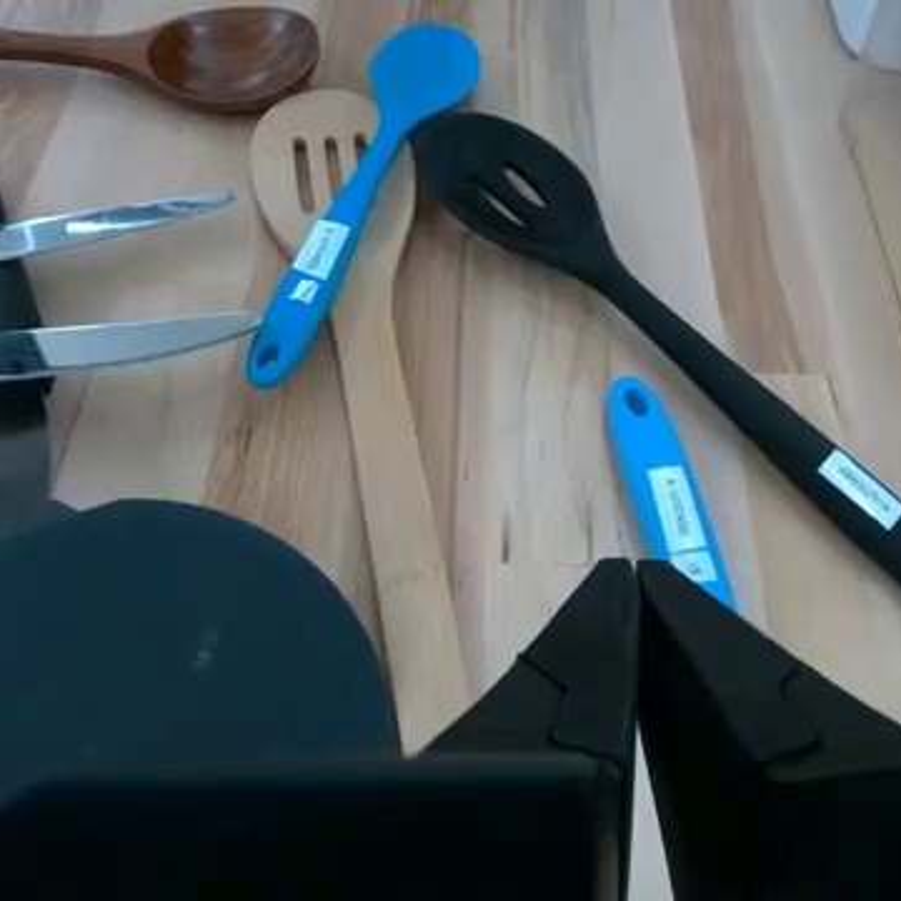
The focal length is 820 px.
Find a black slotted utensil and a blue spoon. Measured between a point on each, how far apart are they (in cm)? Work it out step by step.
Black slotted utensil: pixel (484, 153), depth ~ 32.2 cm
Blue spoon: pixel (654, 466), depth ~ 26.0 cm
Gap across the image ~ 13.7 cm
Depth gap = 32.2 - 26.0 = 6.2 cm
Total distance = sqrt(gap across the image**2 + depth gap**2) = sqrt(13.7**2 + 6.2**2) = 15.0 cm
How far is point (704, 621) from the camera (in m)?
0.08
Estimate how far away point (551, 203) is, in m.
0.31
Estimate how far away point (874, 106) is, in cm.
39.2
